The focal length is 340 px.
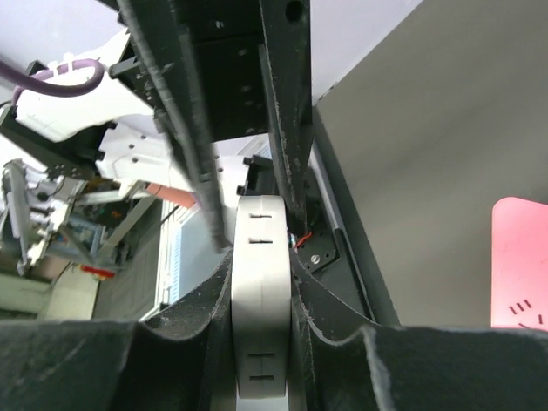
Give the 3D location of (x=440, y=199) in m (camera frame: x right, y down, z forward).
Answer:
(0.204, -0.007, 0.418)

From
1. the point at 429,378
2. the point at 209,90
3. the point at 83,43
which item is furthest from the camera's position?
the point at 83,43

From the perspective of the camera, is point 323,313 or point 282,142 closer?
point 323,313

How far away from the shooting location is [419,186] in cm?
44.6

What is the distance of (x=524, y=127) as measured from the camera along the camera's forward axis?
37.4 cm

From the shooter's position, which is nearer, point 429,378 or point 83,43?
point 429,378

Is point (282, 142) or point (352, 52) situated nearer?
point (282, 142)

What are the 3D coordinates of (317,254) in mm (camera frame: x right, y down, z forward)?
(67, 76, 525)

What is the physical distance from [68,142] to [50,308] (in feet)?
13.64

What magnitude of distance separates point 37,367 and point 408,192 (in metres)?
0.47

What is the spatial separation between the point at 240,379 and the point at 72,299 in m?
4.43

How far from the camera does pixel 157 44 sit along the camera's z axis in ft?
0.40

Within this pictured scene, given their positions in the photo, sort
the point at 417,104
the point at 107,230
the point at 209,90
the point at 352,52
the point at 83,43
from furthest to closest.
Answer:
the point at 107,230 → the point at 352,52 → the point at 83,43 → the point at 417,104 → the point at 209,90

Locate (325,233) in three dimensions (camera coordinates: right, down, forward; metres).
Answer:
(0.079, 0.044, 0.528)

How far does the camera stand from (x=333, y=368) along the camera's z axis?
50 mm

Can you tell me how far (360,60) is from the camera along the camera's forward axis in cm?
64.6

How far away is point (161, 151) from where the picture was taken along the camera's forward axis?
0.45m

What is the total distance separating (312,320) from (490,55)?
0.50m

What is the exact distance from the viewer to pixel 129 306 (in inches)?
116.49

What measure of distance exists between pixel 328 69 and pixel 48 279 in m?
4.45

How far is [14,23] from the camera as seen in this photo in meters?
0.58

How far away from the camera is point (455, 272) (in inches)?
14.72

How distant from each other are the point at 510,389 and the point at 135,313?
10.295ft
